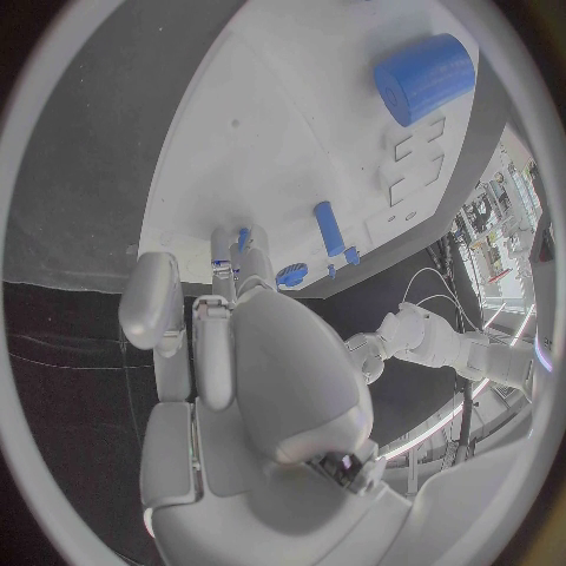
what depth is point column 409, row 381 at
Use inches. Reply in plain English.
Around 27.6 inches.
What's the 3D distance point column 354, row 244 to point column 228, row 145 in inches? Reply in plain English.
That's roughly 9.6 inches.
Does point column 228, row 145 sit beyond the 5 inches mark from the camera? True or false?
false
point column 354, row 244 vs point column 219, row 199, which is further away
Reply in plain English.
Point column 354, row 244 is further.
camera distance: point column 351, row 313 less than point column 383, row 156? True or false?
false
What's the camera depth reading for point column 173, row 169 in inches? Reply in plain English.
2.7 inches.
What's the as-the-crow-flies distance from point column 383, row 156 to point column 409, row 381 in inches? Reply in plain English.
~43.4 inches
